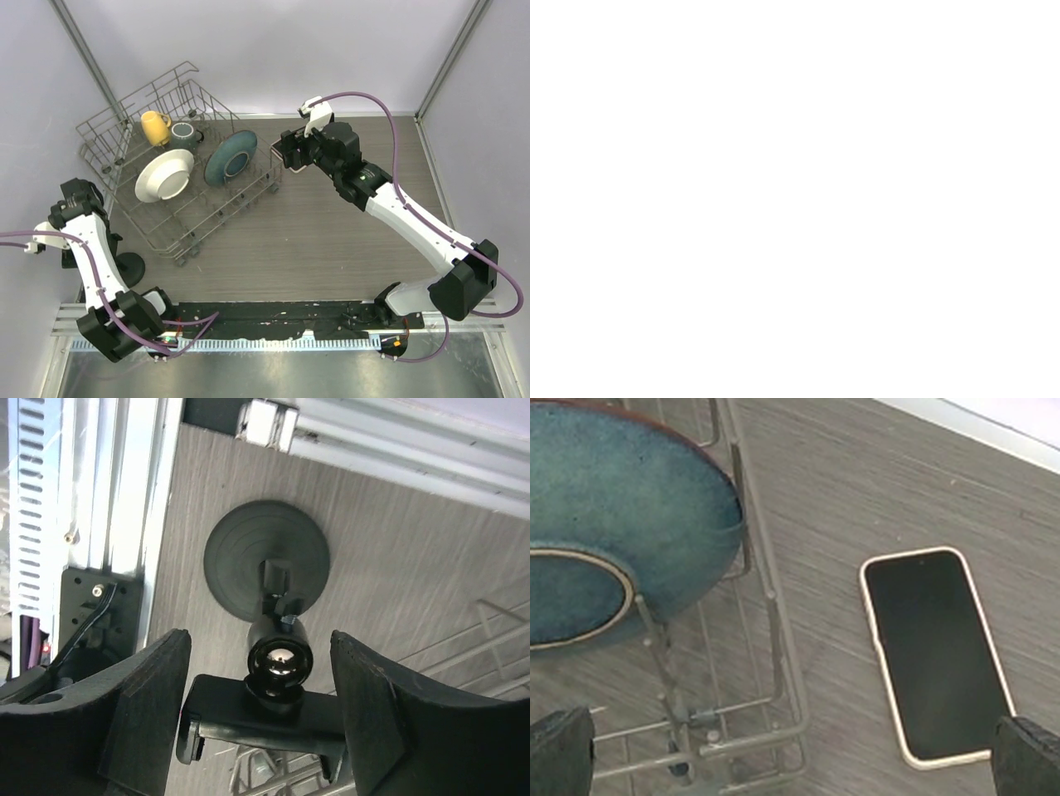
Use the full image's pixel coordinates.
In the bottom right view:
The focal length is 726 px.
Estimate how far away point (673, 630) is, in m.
0.49
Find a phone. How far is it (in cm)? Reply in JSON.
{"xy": [937, 654], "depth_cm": 47.6}
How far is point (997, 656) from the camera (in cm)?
48.2
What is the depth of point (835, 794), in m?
0.44
